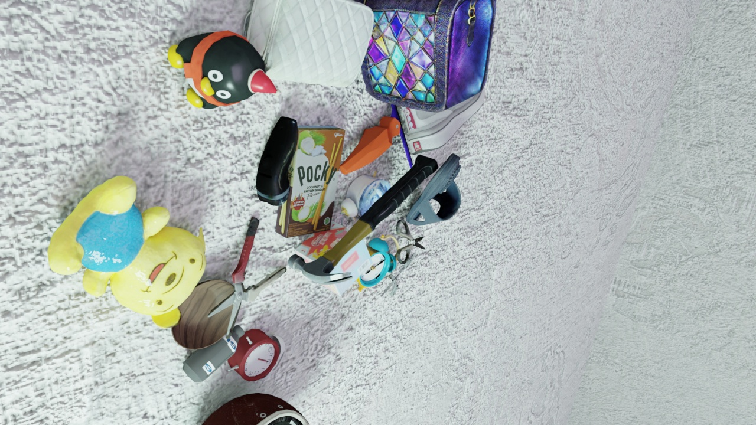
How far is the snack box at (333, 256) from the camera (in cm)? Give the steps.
Endpoints: (358, 219), (316, 282)
True span ≈ 13.9 cm
Apparent span = sqrt((358 - 316)^2 + (282 - 219)^2) = 76 px
Focal length ≈ 540 px
Depth = focal length * true span / apparent span = 540 * 13.9 / 76 = 98.8 cm
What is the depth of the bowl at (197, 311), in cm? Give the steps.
Endpoints: (202, 282), (202, 348)
True span ≈ 10.5 cm
Apparent span = 348 - 282 = 66 px
Depth = focal length * true span / apparent span = 540 * 10.5 / 66 = 85.9 cm
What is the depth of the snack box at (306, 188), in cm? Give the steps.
Endpoints: (320, 127), (300, 235)
True span ≈ 19.0 cm
Apparent span = sqrt((320 - 300)^2 + (235 - 127)^2) = 110 px
Depth = focal length * true span / apparent span = 540 * 19.0 / 110 = 93.3 cm
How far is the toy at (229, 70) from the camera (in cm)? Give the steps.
Endpoints: (168, 49), (276, 91)
True span ≈ 15.0 cm
Apparent span = sqrt((276 - 168)^2 + (91 - 49)^2) = 116 px
Depth = focal length * true span / apparent span = 540 * 15.0 / 116 = 69.8 cm
